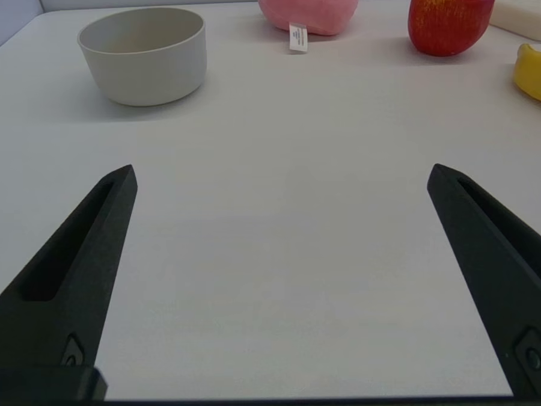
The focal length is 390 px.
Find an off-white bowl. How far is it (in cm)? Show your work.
Location: (139, 71)
Edge pixels: (88, 65), (205, 48)
Size in pixels = √((205 - 88)² + (65 - 48)²) = 118 px
Actual size ≈ 10.0 cm
Distance from the camera = focal length × actual size / size in pixels = 390 × 10.0 / 118 = 33.1 cm
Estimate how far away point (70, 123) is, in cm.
33.8
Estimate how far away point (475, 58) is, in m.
0.40
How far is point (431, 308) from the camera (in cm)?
19.2
